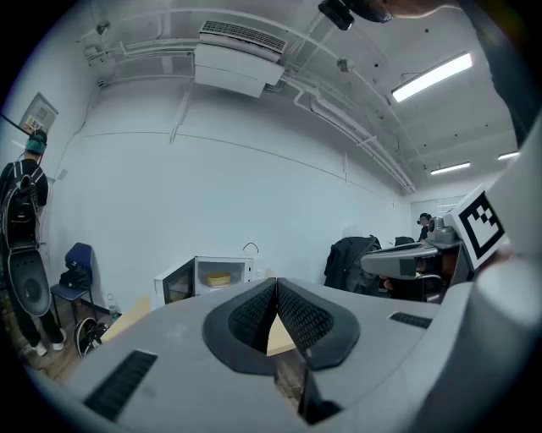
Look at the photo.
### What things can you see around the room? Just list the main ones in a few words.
People, blue chair, open white box, dark jacket, ceiling lights, pipes

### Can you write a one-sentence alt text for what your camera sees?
A gripper's dark fingers point into a white-walled room with an open white microwave-like box, a chair and people in the background.

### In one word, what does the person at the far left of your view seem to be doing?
Standing

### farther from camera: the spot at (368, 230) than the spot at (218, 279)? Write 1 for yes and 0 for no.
1

